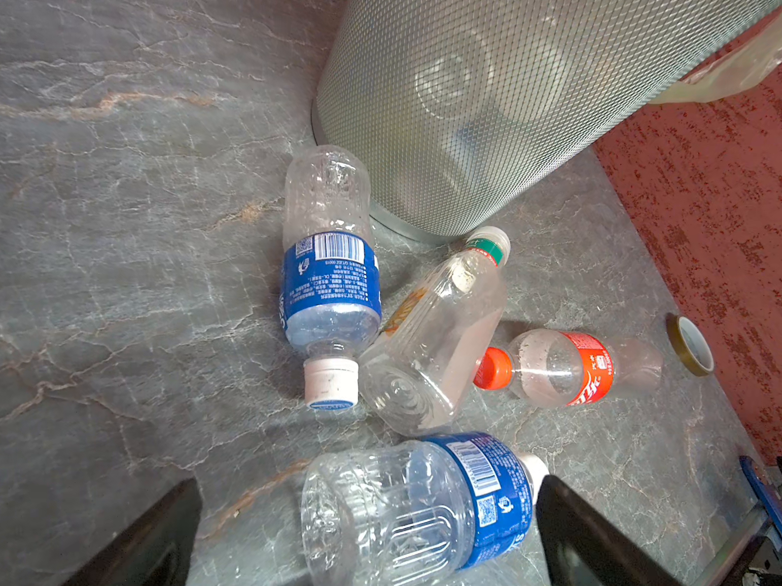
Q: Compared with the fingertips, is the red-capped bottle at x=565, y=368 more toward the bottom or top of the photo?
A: Top.
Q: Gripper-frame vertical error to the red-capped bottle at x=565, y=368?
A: Down 7.8 cm.
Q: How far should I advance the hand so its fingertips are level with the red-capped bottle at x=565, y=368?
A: 15.7 cm.
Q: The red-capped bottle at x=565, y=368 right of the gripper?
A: Yep.
